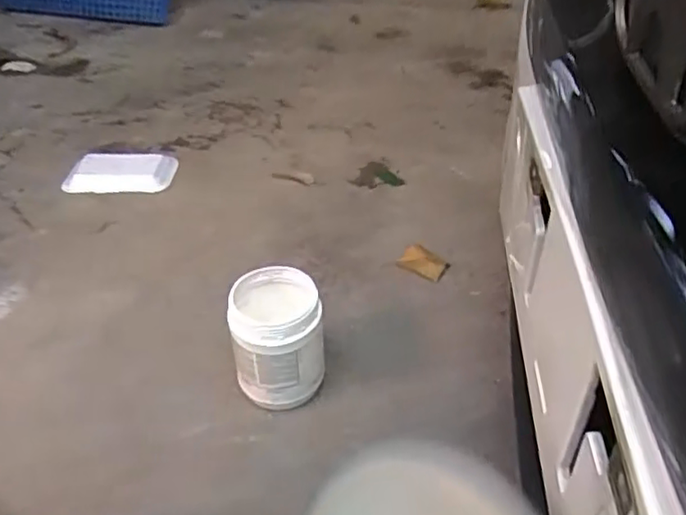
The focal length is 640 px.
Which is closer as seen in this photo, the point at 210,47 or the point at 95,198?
the point at 95,198

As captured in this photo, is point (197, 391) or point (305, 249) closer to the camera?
point (197, 391)

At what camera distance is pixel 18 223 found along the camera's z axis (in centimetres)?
96.0

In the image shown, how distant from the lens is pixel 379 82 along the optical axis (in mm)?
1451

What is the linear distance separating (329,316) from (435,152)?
0.478 metres

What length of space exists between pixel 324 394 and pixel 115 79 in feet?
2.883

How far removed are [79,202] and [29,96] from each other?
0.318 m

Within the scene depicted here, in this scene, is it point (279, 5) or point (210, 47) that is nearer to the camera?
point (210, 47)

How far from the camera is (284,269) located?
2.312ft

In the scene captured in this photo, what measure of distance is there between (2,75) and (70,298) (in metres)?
0.637

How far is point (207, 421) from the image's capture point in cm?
72.1

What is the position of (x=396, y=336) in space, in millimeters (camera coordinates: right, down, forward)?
(68, 100, 816)

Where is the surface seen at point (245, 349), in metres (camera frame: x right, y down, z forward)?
(-0.099, 0.094, 0.661)

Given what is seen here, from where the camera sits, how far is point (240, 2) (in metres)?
1.723

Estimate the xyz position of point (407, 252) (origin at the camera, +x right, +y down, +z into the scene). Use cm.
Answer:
(9.0, -0.8, 88.5)

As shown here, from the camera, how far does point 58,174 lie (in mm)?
1032

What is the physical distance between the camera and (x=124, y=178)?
3.338 ft

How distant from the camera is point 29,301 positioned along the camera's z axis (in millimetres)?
843

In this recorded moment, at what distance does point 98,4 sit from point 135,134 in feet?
1.841

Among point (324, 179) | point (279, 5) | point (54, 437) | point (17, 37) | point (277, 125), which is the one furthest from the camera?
point (279, 5)

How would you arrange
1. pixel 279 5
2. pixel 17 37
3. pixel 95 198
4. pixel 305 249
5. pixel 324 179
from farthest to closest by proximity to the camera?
pixel 279 5, pixel 17 37, pixel 324 179, pixel 95 198, pixel 305 249

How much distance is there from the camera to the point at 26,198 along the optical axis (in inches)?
39.70

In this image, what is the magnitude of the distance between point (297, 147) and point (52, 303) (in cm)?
49.0
